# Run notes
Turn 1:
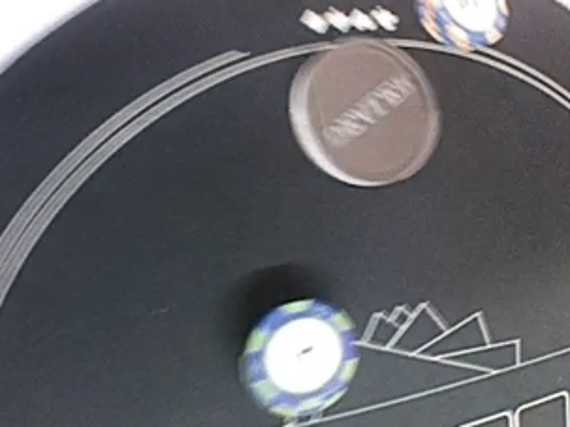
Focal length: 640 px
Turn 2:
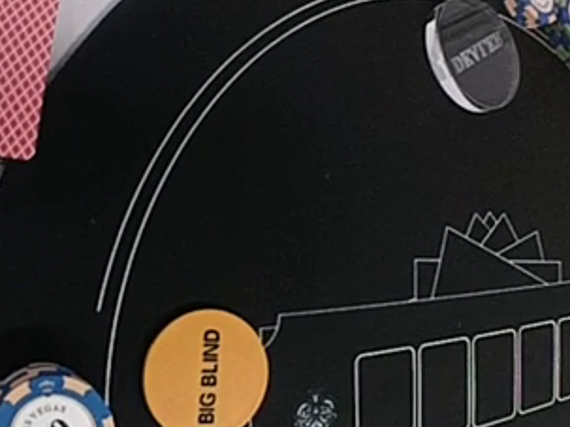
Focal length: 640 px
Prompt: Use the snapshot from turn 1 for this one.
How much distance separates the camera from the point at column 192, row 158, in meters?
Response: 0.238 meters.

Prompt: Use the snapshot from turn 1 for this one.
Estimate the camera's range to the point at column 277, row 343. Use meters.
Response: 0.225 meters.

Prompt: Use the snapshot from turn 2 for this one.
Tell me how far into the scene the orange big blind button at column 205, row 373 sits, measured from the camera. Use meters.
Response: 0.223 meters.

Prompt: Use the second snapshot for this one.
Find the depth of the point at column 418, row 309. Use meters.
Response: 0.279 meters.

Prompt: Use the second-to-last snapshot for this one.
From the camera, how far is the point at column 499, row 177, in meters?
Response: 0.277 meters.

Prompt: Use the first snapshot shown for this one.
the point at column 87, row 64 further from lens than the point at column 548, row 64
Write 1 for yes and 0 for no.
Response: 0

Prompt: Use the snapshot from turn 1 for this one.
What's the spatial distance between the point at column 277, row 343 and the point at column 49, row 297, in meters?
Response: 0.085 meters.

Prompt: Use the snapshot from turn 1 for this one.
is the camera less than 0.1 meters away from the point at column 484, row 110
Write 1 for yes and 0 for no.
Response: 0

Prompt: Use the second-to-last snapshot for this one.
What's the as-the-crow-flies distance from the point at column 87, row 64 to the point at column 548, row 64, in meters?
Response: 0.216 meters.

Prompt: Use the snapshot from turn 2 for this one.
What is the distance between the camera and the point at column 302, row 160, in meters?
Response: 0.256 meters.

